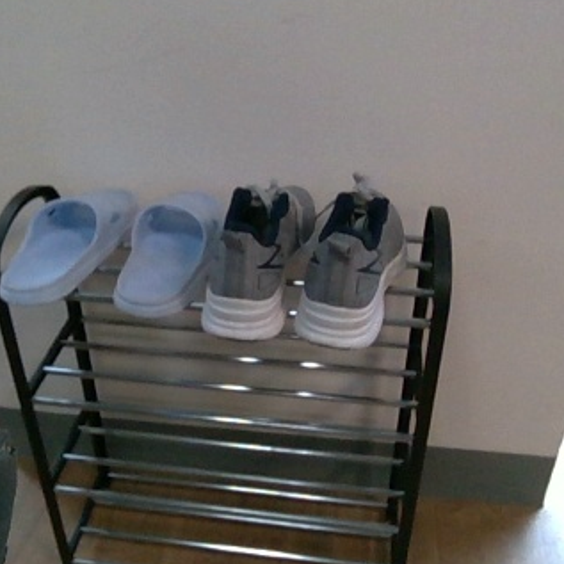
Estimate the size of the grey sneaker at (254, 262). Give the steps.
Real span ~ 15.6 cm
Endpoints: (231, 337), (279, 188)
Span in the image = sqrt((279 - 231)**2 + (337 - 188)**2) = 157 px
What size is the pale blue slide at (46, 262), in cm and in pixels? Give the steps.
Real span ~ 16.6 cm
Endpoints: (9, 302), (115, 189)
Span in the image = sqrt((115 - 9)**2 + (302 - 189)**2) = 155 px
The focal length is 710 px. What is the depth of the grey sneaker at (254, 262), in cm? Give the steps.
Depth = focal length * real span / span in the image = 710 * 15.6 / 157 = 70.5 cm
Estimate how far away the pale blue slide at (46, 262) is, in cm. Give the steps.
Depth = focal length * real span / span in the image = 710 * 16.6 / 155 = 76.0 cm
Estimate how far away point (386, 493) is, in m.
0.94
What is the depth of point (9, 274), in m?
0.74
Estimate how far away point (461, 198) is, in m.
0.80
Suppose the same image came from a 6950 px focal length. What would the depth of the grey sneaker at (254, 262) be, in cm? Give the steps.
Depth = focal length * real span / span in the image = 6950 * 15.6 / 157 = 690.6 cm
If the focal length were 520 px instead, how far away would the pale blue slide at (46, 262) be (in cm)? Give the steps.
Depth = focal length * real span / span in the image = 520 * 16.6 / 155 = 55.7 cm
